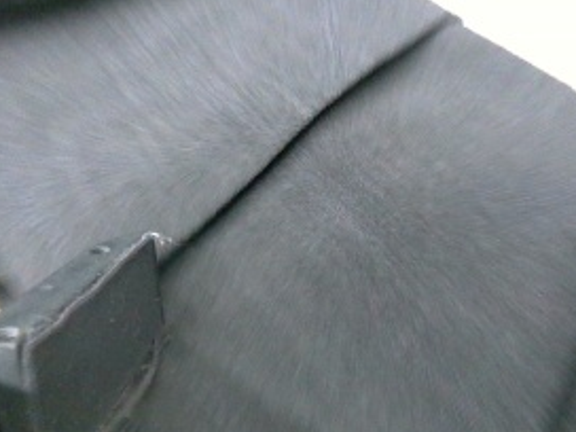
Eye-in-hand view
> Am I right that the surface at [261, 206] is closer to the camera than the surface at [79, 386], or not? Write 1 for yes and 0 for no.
0
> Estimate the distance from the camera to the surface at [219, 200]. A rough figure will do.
13 cm
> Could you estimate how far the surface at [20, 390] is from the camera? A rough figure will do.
6 cm
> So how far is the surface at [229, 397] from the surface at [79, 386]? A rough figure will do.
4 cm
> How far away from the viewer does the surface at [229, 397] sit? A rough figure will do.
10 cm
